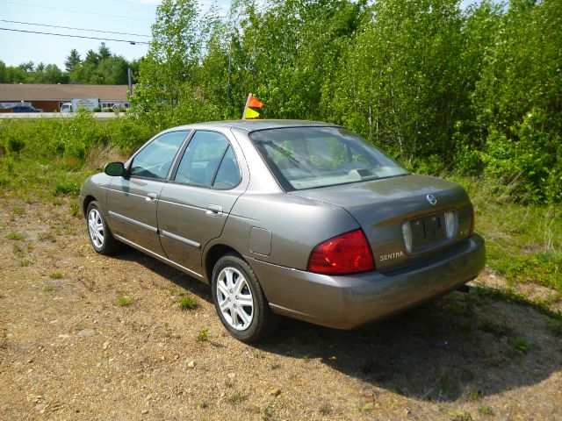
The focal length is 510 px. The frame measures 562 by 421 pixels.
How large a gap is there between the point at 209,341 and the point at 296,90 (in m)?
8.65

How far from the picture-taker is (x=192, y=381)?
3.40 meters

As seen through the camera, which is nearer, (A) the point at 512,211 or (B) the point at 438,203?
(B) the point at 438,203

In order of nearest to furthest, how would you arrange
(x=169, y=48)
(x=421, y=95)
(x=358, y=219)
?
(x=358, y=219)
(x=421, y=95)
(x=169, y=48)

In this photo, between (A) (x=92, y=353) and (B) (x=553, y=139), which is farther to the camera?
(B) (x=553, y=139)

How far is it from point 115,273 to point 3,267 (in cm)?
130

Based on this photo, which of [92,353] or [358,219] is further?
[92,353]

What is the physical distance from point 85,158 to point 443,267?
12.2 m

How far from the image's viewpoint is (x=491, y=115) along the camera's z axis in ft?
28.8

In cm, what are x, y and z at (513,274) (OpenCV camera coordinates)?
(236, 65, 514)

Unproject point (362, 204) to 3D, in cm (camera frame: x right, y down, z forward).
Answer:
(52, -4, 325)

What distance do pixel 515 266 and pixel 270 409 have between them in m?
3.34

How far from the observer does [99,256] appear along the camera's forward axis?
20.2 ft

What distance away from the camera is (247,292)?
149 inches

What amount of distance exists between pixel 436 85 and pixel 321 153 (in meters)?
6.81

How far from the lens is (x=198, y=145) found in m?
4.55

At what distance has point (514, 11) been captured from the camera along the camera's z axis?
916 cm

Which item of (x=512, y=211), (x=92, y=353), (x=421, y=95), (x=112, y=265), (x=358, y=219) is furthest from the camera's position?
(x=421, y=95)

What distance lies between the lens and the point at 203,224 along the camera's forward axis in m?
4.05

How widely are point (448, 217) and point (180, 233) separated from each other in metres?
2.20

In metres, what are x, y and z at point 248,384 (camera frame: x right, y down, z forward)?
(-0.22, 1.15, 3.35)

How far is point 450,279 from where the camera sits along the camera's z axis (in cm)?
354

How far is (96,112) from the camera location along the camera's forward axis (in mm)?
53406
